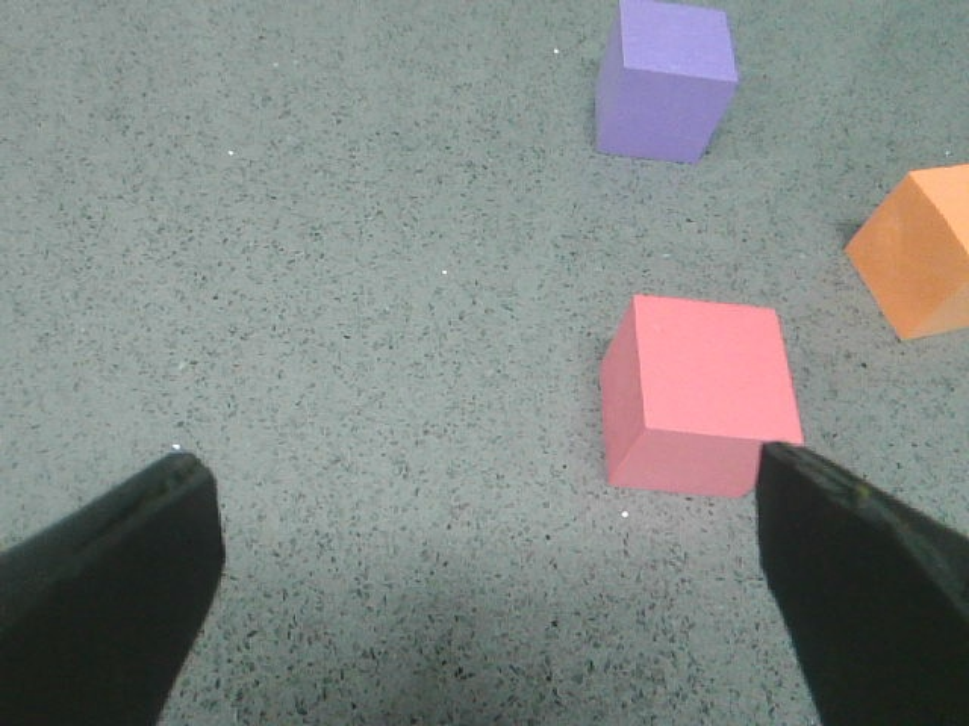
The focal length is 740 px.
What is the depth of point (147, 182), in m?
0.387
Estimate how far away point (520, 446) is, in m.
0.328
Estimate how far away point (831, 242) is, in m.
0.416
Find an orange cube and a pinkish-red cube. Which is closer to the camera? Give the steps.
Orange cube: pixel (910, 250), depth ≈ 36.8 cm
Pinkish-red cube: pixel (698, 389), depth ≈ 28.3 cm
Compare the depths: 28.3 < 36.8
Closer: pinkish-red cube
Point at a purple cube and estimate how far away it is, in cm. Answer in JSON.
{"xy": [668, 74], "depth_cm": 38.6}
